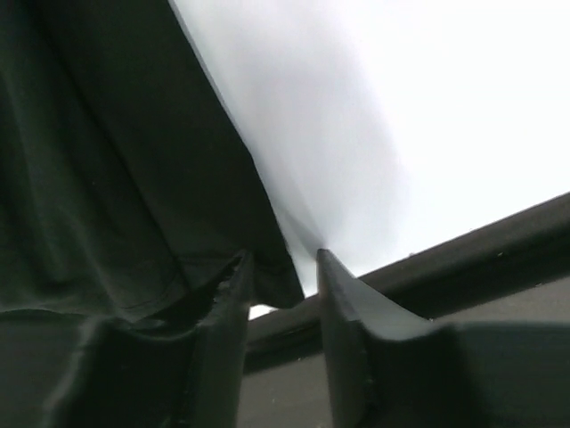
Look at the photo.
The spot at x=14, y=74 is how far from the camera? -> 12.2 cm
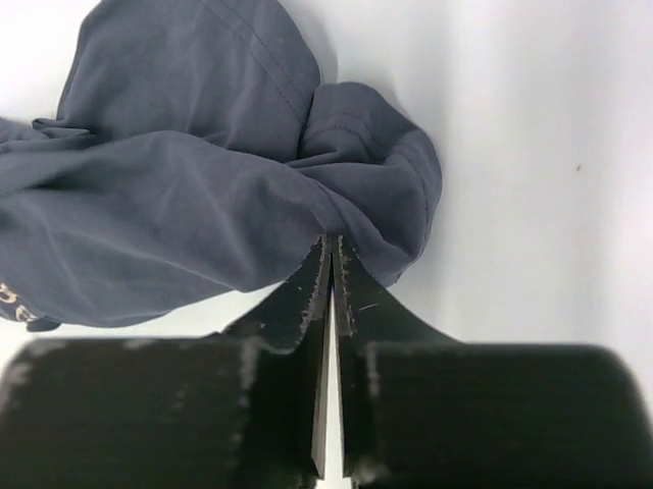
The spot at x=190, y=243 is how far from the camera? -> 21.1 cm
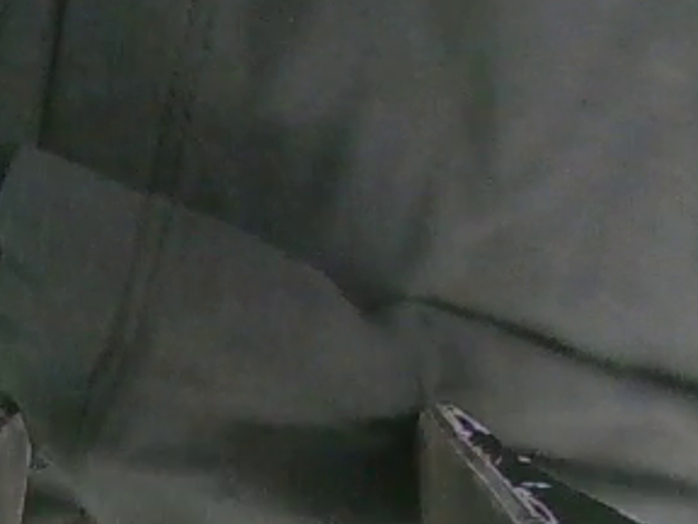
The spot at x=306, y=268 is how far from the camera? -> 15.1 cm
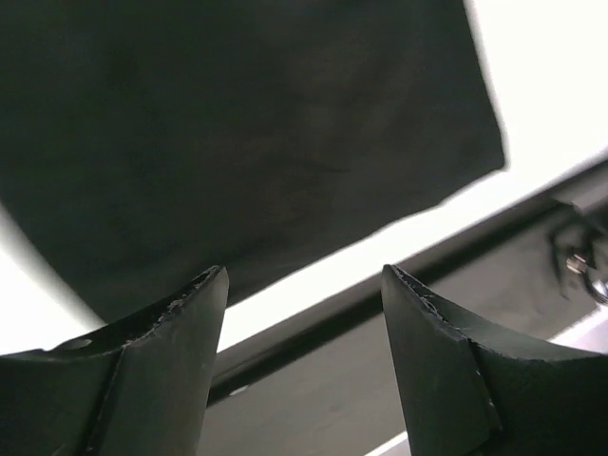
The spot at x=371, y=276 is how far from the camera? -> 27.7 cm
